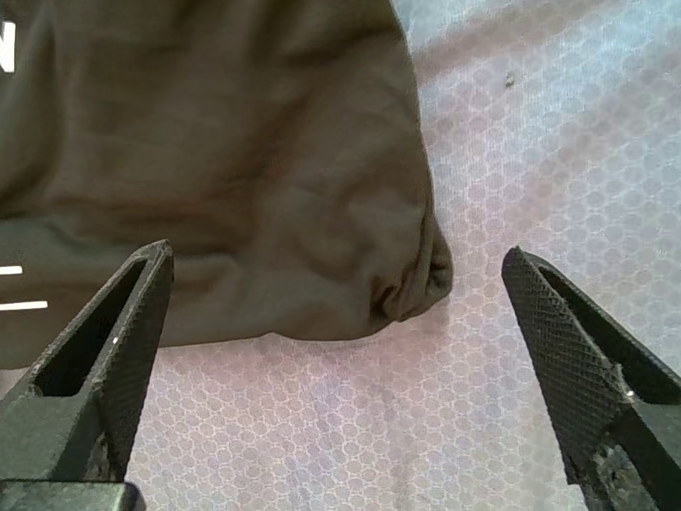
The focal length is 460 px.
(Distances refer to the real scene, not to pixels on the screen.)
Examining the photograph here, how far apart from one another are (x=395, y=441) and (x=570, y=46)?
17.4cm

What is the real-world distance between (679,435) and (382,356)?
0.14 meters

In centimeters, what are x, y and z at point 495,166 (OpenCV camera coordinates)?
(6.0, -3.5, 18.3)

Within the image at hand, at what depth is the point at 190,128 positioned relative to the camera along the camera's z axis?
179 mm

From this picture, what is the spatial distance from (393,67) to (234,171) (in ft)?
0.24

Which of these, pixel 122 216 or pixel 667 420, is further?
pixel 122 216

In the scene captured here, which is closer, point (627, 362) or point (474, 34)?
point (627, 362)

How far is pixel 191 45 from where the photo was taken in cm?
17.2

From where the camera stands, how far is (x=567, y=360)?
8.9 centimetres

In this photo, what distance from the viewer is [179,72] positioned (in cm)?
17.5

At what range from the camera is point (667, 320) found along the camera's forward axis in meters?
0.19

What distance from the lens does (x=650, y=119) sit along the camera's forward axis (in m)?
0.18

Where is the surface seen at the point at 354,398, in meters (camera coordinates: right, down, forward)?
(0.006, 0.064, 0.205)

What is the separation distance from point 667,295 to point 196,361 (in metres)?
0.20

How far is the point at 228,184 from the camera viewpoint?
0.614ft

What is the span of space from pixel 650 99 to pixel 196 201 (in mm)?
178

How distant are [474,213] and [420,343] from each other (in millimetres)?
58

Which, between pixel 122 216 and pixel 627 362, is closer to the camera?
pixel 627 362

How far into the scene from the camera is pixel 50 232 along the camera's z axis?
19.2cm

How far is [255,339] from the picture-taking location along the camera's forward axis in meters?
0.21

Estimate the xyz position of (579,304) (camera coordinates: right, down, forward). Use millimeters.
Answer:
(47, 10, 93)
